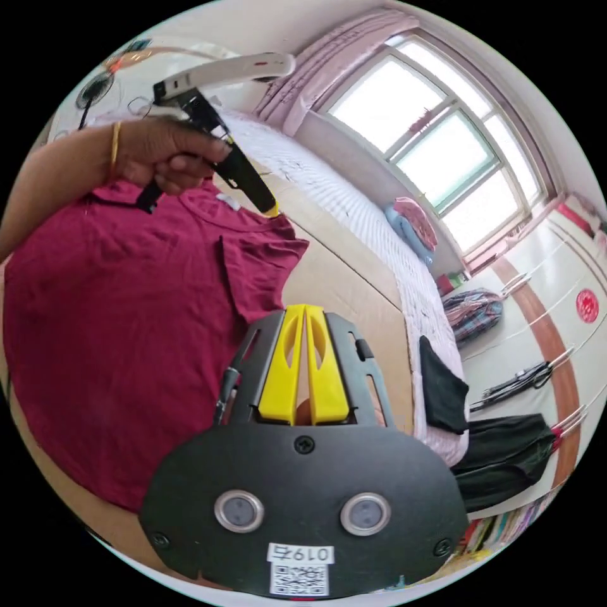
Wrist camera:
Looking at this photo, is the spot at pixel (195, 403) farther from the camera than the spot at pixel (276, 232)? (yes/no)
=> no
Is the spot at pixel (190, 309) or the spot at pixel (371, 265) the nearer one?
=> the spot at pixel (190, 309)
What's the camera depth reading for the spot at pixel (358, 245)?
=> 109.0 centimetres
